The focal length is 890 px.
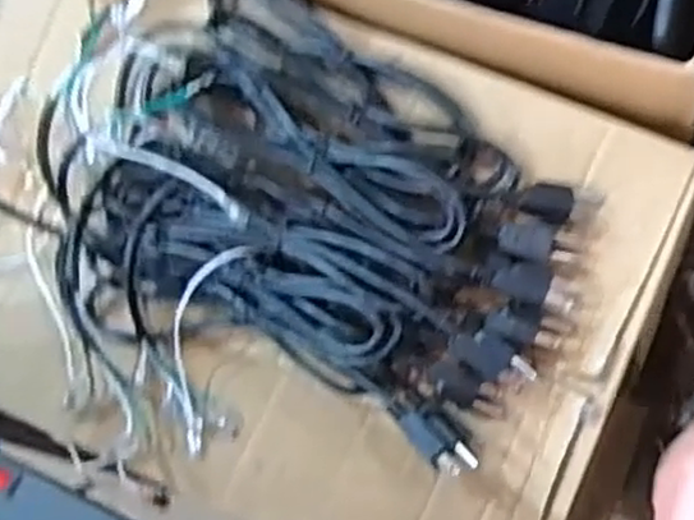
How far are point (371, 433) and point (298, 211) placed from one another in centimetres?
16.4

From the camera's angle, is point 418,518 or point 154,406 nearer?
point 418,518

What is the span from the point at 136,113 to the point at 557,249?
1.055 ft

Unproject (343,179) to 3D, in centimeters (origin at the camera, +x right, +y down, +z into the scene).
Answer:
(0.2, -5.2, 61.6)

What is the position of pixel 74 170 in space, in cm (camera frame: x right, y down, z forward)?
(-17.7, -5.9, 68.3)

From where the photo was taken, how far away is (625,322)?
0.554 m

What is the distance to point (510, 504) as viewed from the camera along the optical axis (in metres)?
0.564

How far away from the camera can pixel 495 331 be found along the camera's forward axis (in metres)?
0.561

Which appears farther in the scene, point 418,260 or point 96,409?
point 96,409

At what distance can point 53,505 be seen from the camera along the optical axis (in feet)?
1.740

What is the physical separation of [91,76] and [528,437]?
1.277 feet

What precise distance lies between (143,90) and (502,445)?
14.12 inches

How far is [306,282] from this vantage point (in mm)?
615

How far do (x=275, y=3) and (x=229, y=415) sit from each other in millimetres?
291

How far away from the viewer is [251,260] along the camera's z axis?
62.9cm

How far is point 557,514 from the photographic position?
0.547m

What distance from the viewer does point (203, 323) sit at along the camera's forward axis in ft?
2.159

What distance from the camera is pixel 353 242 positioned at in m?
0.615

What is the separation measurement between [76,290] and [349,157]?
0.205 metres

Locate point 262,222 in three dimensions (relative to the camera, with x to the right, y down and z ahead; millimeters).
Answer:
(-51, -23, 630)
